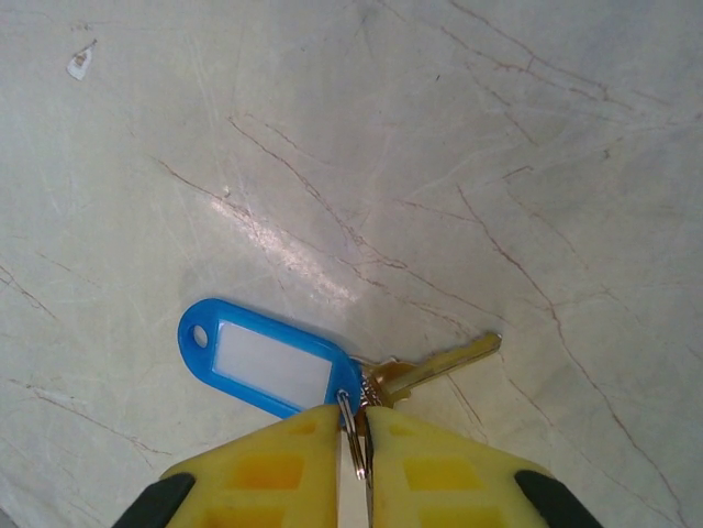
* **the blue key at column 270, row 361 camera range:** 10.3cm
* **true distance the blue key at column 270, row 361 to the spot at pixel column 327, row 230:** 3.5cm
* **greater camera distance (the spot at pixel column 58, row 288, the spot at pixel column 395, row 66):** the spot at pixel column 58, row 288
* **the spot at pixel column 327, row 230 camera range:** 9.1cm
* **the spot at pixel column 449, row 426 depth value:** 9.1cm
